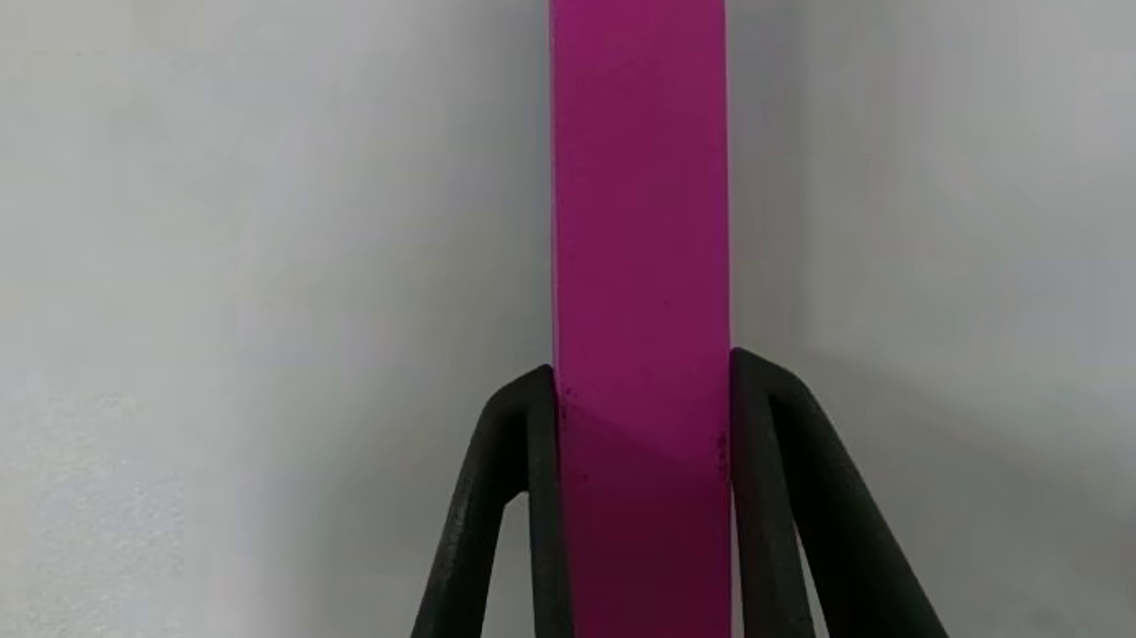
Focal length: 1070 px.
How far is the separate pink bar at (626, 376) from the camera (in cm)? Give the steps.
Real size ≈ 1.9 cm
Endpoints: (558, 378), (727, 375)
Size in pixels = √((727 − 558)² + (378 − 375)²) = 169 px
Depth = focal length × real size / size in pixels = 1070 × 1.9 / 169 = 12.0 cm
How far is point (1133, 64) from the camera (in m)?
0.137
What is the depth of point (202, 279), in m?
0.137
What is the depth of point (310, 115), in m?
0.137
